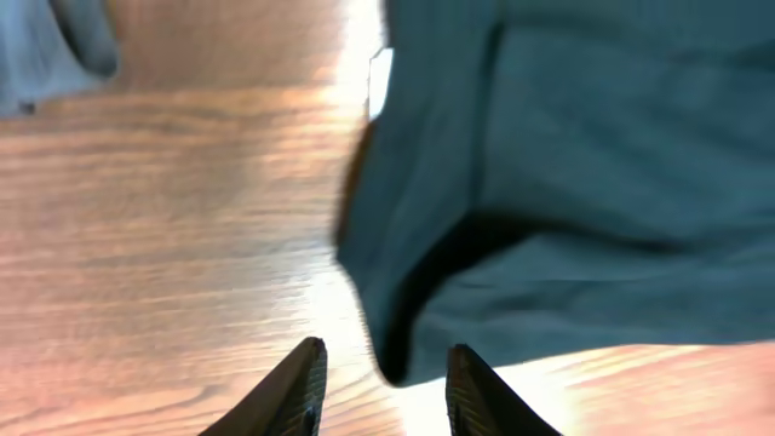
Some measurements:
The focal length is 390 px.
> hey, in this photo is the cloth located at (57, 41) on the left or right side of the black fabric located at (561, 217)?
(1) left (2) right
1
> If the gripper moves 5.5 cm straight forward, do its fingertips undershoot the position level with the black fabric located at (561, 217)?
(1) Yes (2) No
1
> From the camera's viewpoint, does the cloth located at (57, 41) sit closer or farther than the black fabric located at (561, 217)?
(1) farther (2) closer
2
> Judging by the image, which way, down or up, should the cloth located at (57, 41) go to reach the black fabric located at (561, 217)?
(1) down (2) up
1
